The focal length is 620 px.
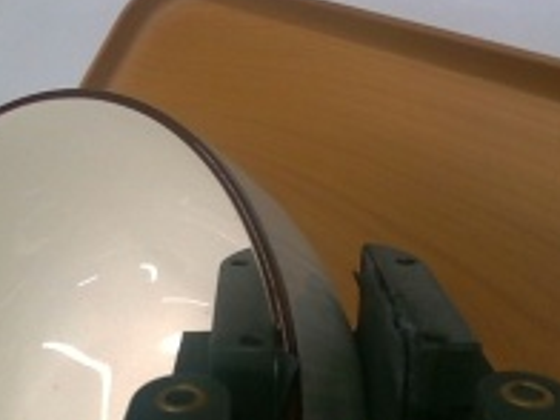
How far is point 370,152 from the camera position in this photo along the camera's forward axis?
225 millimetres

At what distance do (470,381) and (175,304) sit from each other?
10.3 centimetres

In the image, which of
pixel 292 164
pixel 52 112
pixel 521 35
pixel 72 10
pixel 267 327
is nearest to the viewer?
pixel 267 327

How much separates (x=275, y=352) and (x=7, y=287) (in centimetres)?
11.7

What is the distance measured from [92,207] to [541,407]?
0.11 meters

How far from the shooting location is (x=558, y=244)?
18.4 cm

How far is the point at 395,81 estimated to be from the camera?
23.0cm

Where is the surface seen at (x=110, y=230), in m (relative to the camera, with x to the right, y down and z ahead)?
(-0.042, 0.005, 0.153)

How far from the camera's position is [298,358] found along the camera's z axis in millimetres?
77

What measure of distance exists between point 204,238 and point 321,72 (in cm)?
12.4

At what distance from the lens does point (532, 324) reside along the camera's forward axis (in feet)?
0.59

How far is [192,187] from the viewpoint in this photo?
0.433ft

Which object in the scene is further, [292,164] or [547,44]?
[292,164]

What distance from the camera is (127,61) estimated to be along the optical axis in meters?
0.31

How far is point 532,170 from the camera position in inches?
7.68

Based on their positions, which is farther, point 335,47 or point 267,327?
point 335,47

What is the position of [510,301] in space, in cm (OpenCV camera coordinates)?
(6.8, 2.8, 18.5)

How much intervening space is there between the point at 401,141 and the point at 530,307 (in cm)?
7.2

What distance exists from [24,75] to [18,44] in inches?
1.06

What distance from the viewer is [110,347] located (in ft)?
0.55

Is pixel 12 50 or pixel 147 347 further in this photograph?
pixel 12 50

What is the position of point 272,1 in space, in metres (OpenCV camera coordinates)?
(-0.003, -0.085, 0.263)

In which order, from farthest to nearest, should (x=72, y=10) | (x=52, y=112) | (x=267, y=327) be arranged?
(x=72, y=10) → (x=52, y=112) → (x=267, y=327)
